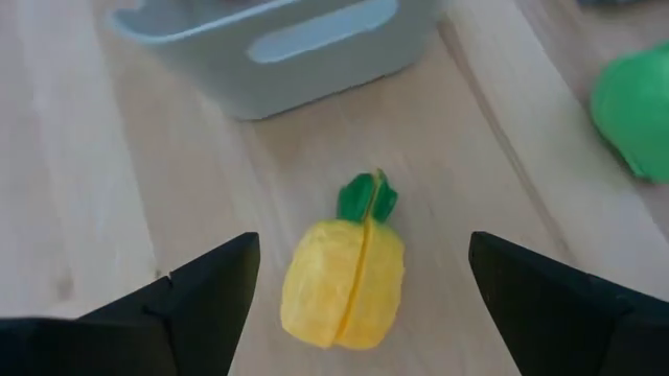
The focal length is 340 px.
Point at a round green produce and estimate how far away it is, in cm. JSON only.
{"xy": [630, 94], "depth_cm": 14.4}
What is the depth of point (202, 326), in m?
0.07
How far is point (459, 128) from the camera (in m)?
0.18
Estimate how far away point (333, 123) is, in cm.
18.7
